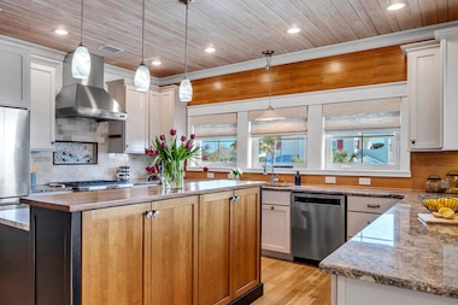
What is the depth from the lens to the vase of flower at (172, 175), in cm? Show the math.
Edge pixels: (170, 160), (170, 192)
Physical span across the view ≈ 24.5 cm
Span in the image = 192 − 160 = 32 px
Focal length ≈ 360 px
Distance from the camera = focal length × physical span ÷ span in the image = 360 × 24.5 ÷ 32 = 275.6 cm
